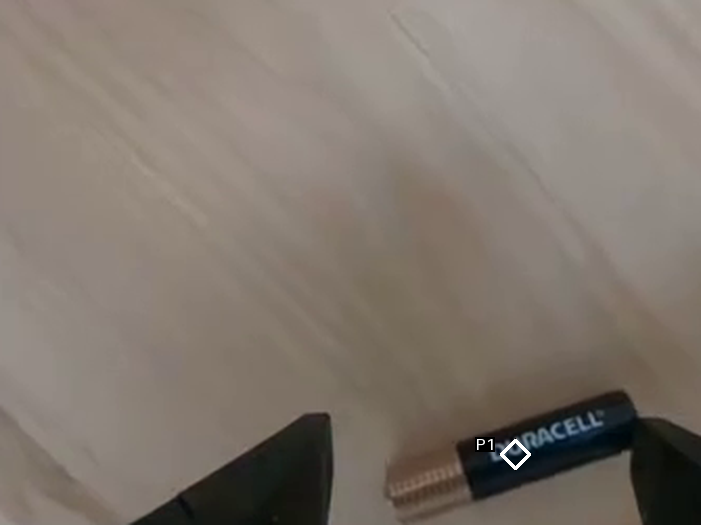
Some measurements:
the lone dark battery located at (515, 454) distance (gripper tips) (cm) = 0.6
